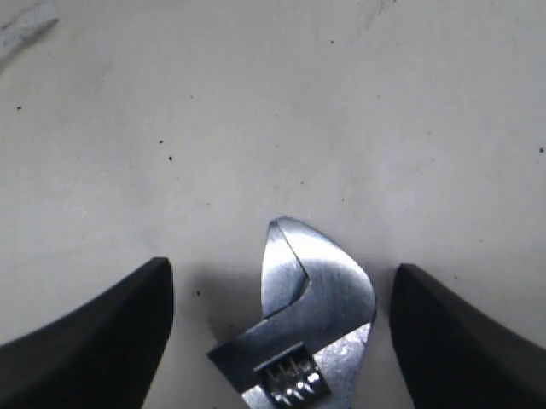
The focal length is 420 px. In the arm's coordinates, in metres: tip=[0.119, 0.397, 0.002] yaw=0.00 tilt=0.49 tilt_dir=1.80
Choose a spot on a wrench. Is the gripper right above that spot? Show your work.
Wrench: pixel (317, 319)
Where the gripper would land: (277, 304)
Error right in the picture ≈ 0.012 m
Error up in the picture ≈ -0.003 m
Picture right, in the arm's axes = (cos(yaw), sin(yaw)) = (cos(0.00), sin(0.00)) = (1.000, 0.000)
Picture up, in the arm's axes = (-sin(yaw), cos(yaw)) = (0.000, 1.000)
Move = error right · picture right + error up · picture up = 0.012 · (1.000, 0.000) + (-0.003) · (0.000, 1.000) = (0.012, -0.003) m
Target = tip + move = (0.119, 0.397) + (0.012, -0.003) = (0.131, 0.394) m
Distance to move = √(0.012² + (-0.003)²) = 0.012 m
Lined up (within 0.02 m)? 0.012 < 0.02, so yes
